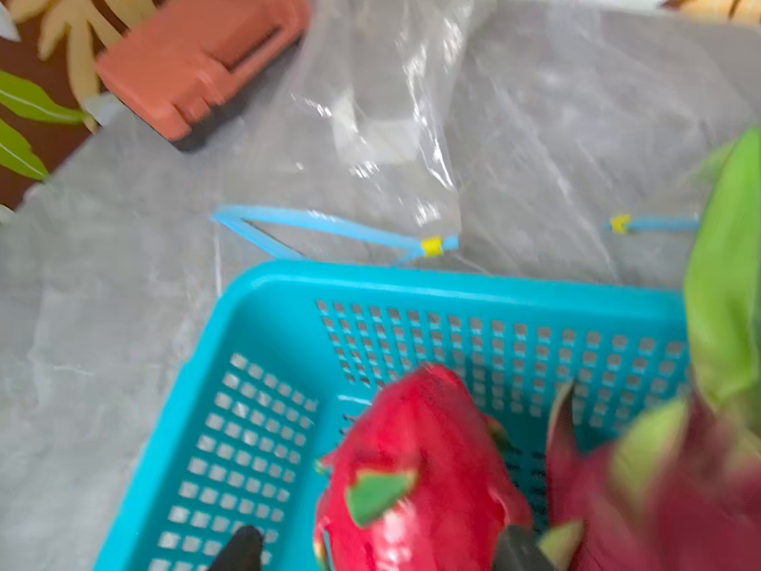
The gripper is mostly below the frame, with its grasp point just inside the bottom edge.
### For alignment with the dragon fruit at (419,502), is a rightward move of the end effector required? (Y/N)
Y.

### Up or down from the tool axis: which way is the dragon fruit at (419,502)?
Move down.

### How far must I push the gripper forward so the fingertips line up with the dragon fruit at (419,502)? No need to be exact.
5 cm or so.

